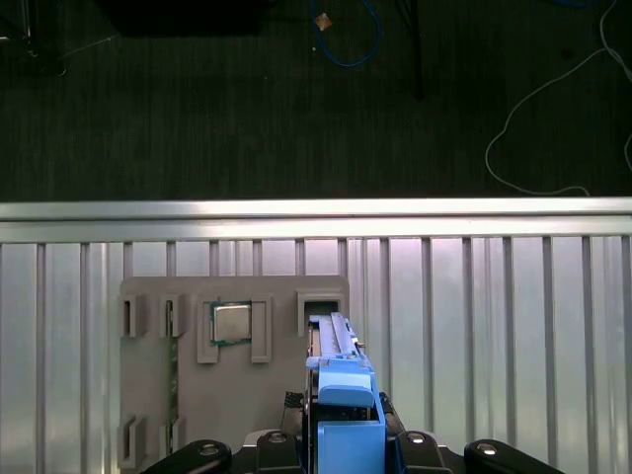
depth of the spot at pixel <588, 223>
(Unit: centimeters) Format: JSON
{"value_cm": 37.7}
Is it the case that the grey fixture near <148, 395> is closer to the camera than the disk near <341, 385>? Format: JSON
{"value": false}
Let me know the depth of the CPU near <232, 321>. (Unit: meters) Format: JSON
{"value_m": 0.342}
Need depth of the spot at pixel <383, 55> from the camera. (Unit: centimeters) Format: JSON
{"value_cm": 119.8}
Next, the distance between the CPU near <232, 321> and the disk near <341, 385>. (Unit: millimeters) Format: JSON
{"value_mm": 237}
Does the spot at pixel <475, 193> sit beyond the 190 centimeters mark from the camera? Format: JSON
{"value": false}
